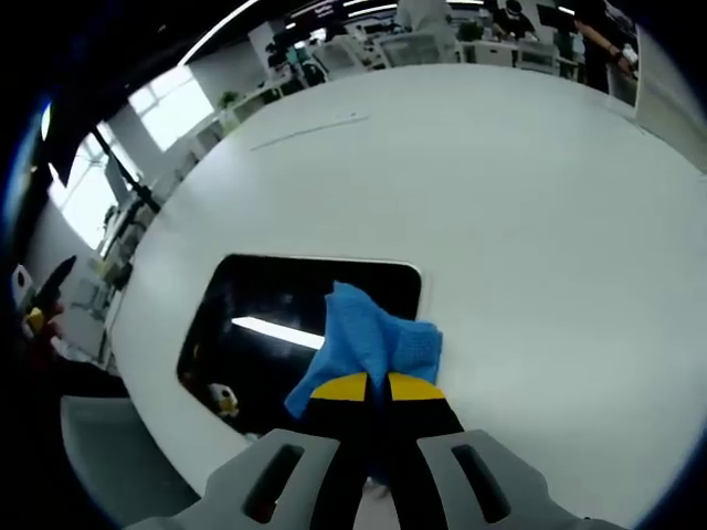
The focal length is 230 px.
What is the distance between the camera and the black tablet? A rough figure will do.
approx. 17 cm

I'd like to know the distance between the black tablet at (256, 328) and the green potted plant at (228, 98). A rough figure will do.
approx. 466 cm

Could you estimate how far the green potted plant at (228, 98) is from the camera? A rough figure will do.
approx. 273 cm

